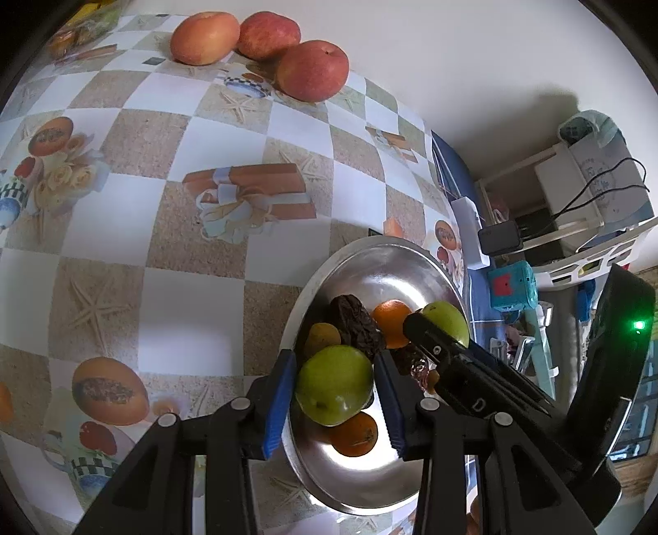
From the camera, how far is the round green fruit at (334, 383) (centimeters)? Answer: ~10.5 centimeters
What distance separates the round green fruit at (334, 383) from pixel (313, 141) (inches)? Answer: ~8.3 inches
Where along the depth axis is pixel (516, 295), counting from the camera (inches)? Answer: ~14.1 inches
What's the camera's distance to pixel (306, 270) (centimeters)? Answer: ~18.9 centimeters
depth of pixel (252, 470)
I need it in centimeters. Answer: ~13.1 centimeters
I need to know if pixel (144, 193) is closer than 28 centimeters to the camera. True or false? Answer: true
